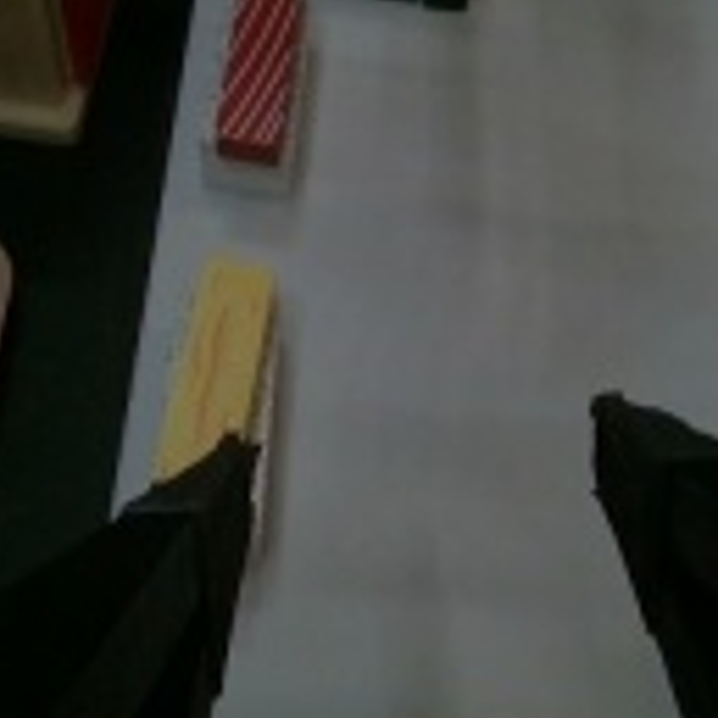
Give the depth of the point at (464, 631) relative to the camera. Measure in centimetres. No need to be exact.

31 cm

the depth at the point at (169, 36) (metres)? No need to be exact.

0.41 m

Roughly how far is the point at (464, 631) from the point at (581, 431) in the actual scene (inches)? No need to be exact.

3 in

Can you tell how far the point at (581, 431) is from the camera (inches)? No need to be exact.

13 in

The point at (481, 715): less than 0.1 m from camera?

no

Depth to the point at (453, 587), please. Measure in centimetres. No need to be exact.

32 cm

